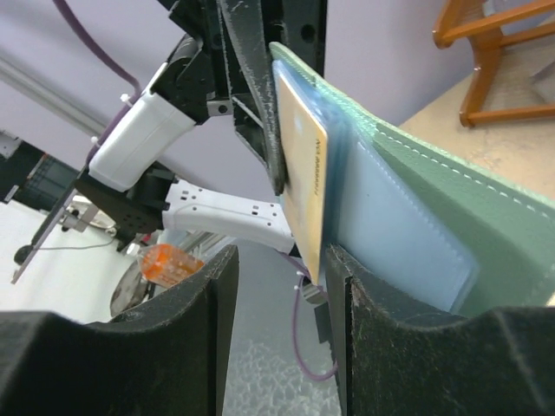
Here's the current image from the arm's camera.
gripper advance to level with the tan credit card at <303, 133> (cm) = 2.8
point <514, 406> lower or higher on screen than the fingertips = lower
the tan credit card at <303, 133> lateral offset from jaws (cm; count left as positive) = -0.9
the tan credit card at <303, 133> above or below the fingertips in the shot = above
